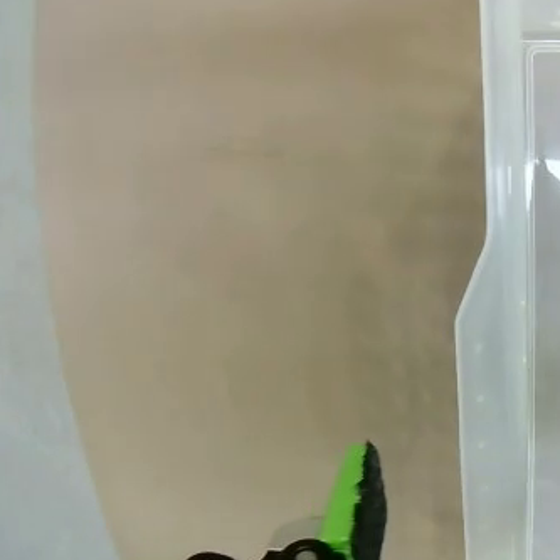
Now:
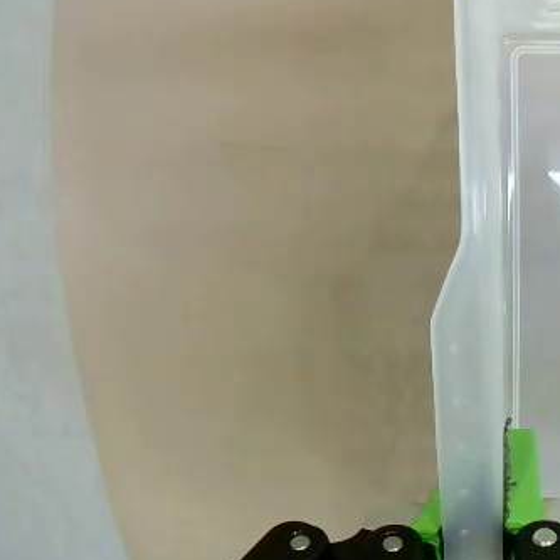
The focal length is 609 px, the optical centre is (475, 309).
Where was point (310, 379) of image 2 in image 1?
[322, 377]
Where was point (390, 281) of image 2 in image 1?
[404, 278]
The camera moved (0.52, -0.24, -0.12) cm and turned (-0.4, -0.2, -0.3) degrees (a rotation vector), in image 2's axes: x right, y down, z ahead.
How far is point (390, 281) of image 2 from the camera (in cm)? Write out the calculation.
Same point in image 1: (404, 278)
Lens distortion: small
Corrected for the turn = (404, 278) rotated by (0.4, 0.2, 0.3) degrees = (406, 273)
Disparity in x = 406 − 390 = 16 px
Pixels from centre = 406 − 475 = -69 px
Depth = (focal length × move right − pixels from centre × move ahead) / disparity = (609 × 0.52 − (-69) × (-0.12)) / 16 = (316.68 − 8.28) / 16 = 308.4 / 16 = 19.3 cm
